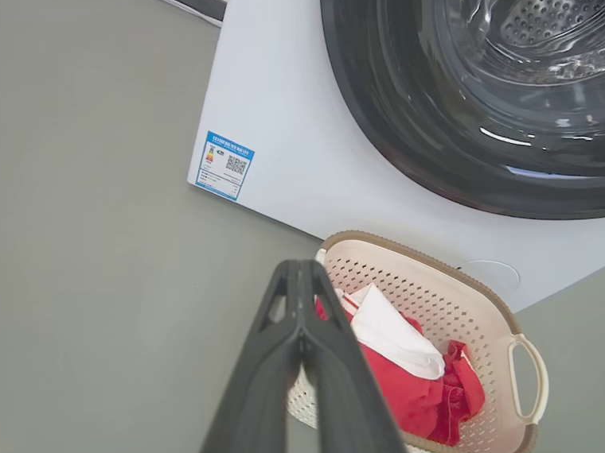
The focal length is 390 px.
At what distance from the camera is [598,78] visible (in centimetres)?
41.3

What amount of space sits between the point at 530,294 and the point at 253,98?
55.5cm

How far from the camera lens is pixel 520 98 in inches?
16.92

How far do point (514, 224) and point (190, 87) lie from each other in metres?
0.649

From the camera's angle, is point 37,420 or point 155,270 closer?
point 37,420

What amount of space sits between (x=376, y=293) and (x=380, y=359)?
8.6cm

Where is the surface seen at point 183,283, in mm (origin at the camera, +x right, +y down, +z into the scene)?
(-168, 80, 553)

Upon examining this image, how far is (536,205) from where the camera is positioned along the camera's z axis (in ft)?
1.565

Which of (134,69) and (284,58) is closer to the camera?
(284,58)

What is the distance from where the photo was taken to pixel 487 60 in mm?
415

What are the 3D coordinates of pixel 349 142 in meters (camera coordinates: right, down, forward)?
(0.060, -0.111, 0.507)

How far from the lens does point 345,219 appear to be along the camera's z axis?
2.030 feet

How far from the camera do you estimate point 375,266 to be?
1.841 feet

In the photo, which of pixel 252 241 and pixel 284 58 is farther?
pixel 252 241

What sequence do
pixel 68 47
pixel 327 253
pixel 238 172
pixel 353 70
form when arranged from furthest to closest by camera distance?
pixel 68 47
pixel 238 172
pixel 327 253
pixel 353 70

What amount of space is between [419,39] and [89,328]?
50.3cm

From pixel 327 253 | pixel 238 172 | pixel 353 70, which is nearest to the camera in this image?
pixel 353 70

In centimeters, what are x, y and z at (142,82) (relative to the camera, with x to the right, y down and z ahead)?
(-31.3, -28.4, 75.0)

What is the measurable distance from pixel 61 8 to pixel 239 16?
0.615 m

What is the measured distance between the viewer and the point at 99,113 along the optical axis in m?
0.670

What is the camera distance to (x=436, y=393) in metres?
0.486

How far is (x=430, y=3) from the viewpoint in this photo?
37.2 cm

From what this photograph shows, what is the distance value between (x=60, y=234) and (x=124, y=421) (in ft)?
0.869
